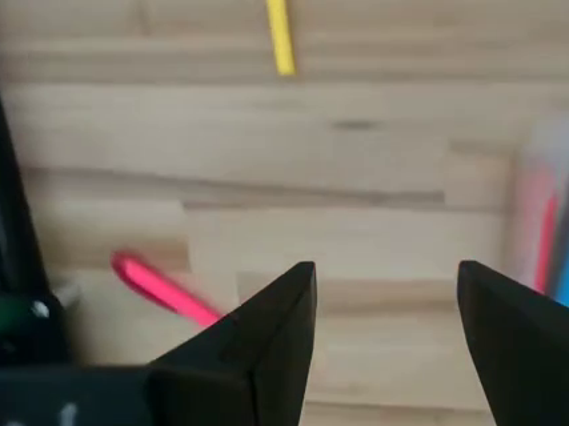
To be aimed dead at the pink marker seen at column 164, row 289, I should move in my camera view down.
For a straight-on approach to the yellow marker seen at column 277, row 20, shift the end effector 1.8in to the left and 2.8in up.
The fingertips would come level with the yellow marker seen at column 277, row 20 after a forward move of 5.2in.
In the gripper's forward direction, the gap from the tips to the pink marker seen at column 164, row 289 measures 5.3in.
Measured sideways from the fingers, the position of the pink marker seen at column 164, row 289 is 5.0in to the left.
